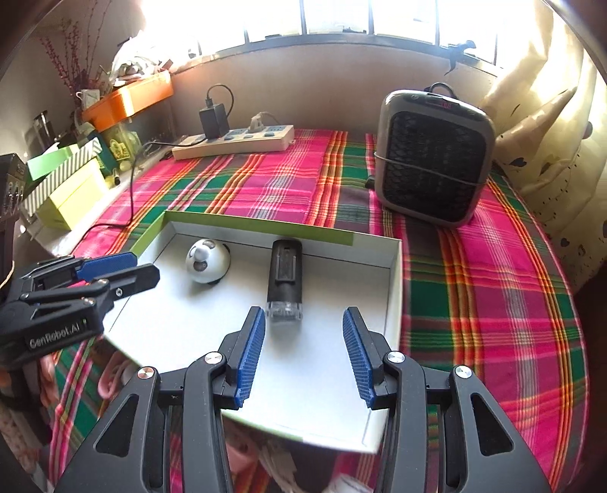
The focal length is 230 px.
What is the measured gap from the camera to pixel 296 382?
0.14m

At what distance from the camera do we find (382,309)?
0.17m

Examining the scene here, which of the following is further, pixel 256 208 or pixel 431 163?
pixel 256 208

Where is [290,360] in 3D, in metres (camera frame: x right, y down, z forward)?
(-0.007, 0.072, 0.149)

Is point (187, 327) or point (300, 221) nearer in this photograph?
point (187, 327)

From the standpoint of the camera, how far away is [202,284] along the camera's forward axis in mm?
197

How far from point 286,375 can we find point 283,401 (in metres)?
0.02

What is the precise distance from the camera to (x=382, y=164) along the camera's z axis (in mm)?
208

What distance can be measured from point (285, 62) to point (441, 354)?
56.2 centimetres

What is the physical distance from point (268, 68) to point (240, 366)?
0.56 metres

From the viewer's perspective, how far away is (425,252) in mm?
203

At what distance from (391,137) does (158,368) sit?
0.28 meters

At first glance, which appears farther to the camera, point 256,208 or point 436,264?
point 256,208

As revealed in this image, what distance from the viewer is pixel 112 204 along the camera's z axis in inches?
13.20

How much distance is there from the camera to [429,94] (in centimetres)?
14.9

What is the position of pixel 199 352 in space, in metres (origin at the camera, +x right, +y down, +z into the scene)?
(-0.078, 0.075, 0.155)

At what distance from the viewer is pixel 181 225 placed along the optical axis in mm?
236
